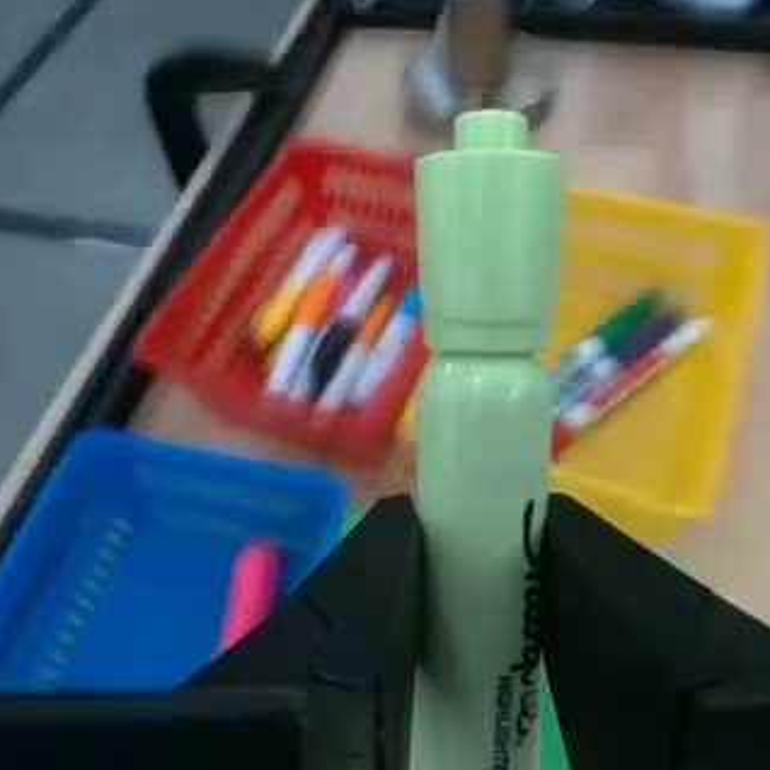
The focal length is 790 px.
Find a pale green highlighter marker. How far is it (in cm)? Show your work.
Position in the image: (487, 185)
Edge pixels: (418, 469), (548, 471)
Size in the image = √((548 - 418)² + (471 - 469)²) = 130 px
Real size ≈ 1.6 cm
Distance = focal length · real size / size in the image = 790 · 1.6 / 130 = 9.7 cm
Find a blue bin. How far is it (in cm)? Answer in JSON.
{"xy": [95, 618], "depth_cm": 31.7}
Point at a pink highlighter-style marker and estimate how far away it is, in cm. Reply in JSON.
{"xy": [255, 565], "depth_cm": 30.3}
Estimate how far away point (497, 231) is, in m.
0.090
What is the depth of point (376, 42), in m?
0.552
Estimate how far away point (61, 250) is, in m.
1.686
